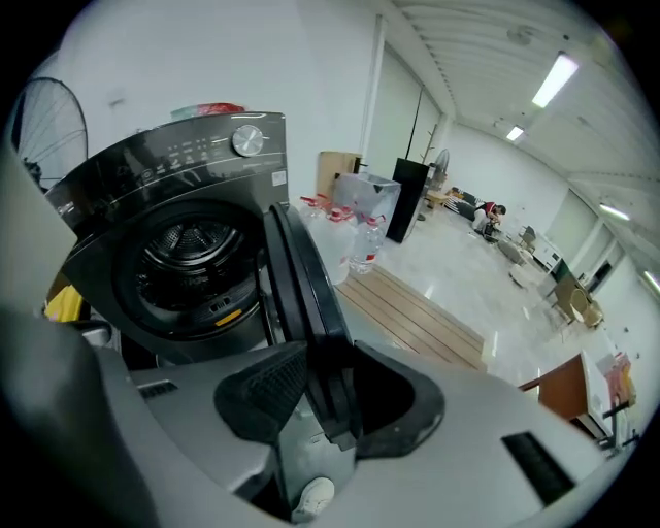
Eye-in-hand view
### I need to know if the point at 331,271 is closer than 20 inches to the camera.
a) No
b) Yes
a

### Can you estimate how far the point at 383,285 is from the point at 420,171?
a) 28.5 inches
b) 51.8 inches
b

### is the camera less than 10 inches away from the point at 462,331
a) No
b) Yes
a

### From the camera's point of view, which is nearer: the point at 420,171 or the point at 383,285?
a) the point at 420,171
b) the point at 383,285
b

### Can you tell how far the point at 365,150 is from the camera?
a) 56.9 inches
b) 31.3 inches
a

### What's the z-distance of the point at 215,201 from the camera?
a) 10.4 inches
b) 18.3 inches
a

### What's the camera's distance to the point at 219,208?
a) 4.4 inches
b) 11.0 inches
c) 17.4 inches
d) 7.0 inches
b

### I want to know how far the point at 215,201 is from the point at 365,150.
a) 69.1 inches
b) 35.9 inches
a

